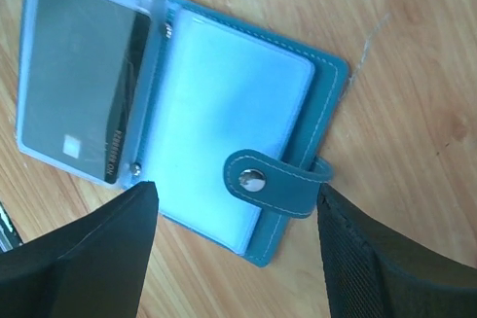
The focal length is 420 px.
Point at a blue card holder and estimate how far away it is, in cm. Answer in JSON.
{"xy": [174, 97], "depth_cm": 18.4}
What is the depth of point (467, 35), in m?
0.143
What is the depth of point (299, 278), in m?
0.198
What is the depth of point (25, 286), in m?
0.064
